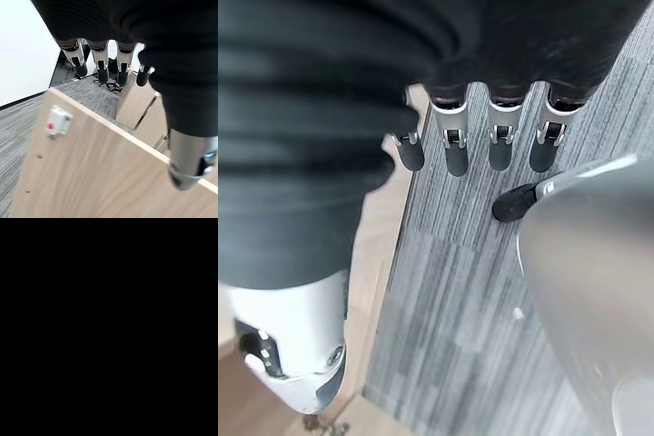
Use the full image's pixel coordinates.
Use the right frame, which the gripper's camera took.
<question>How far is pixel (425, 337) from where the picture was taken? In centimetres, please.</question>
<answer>71.7 centimetres</answer>
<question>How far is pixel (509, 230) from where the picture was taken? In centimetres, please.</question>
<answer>62.9 centimetres</answer>
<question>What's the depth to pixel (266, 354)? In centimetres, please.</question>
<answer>7.4 centimetres</answer>
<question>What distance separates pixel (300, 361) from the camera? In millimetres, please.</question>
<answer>79 millimetres</answer>
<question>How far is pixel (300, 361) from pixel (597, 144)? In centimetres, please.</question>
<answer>63.4 centimetres</answer>
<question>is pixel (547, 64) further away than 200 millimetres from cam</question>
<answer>no</answer>
